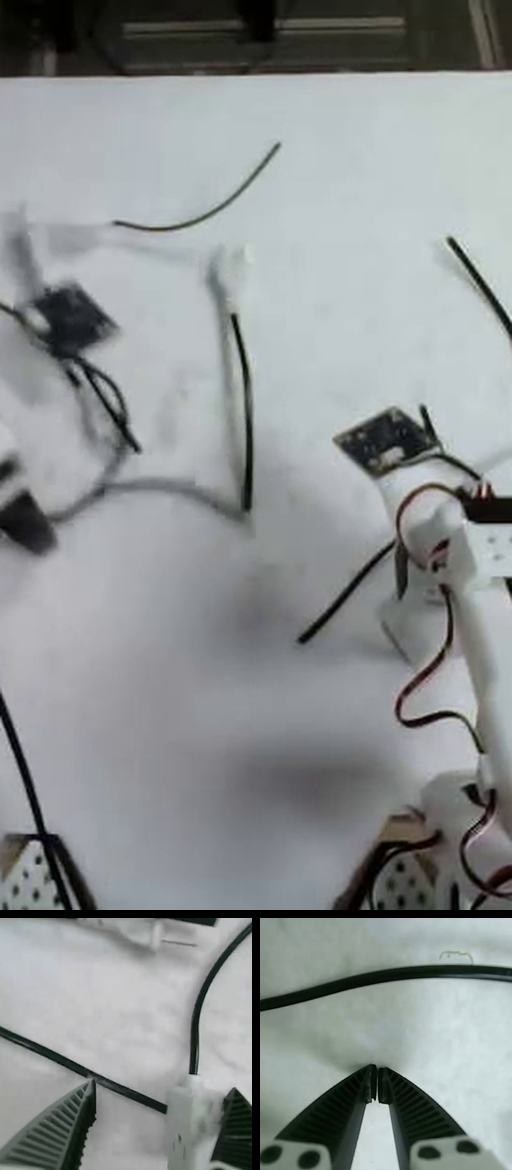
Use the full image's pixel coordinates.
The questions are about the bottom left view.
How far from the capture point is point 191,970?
124 millimetres

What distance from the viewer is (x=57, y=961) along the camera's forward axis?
125mm

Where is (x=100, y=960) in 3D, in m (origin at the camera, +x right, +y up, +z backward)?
(-0.013, 0.041, -0.124)

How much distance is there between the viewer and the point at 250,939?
0.118 m

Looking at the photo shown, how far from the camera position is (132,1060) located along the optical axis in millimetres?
141

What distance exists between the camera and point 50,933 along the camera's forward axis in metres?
0.120

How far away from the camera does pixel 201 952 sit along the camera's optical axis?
0.396 feet

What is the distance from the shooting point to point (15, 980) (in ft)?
0.419

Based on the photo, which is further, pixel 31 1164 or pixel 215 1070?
pixel 215 1070

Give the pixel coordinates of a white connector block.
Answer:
[191,1124]

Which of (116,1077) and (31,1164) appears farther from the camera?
(116,1077)

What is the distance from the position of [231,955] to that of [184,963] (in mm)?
21

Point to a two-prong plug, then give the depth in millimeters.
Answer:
(128, 922), 115 millimeters

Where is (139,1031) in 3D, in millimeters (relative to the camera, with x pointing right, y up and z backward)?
(7, 7, -136)

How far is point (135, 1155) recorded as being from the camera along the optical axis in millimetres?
163

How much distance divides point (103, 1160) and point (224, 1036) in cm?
10.6

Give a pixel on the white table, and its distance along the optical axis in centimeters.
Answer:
(44, 992), 13.0 centimeters

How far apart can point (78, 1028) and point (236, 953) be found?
84 mm

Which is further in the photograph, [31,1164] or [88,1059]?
[88,1059]

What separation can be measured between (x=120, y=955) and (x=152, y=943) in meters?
0.016
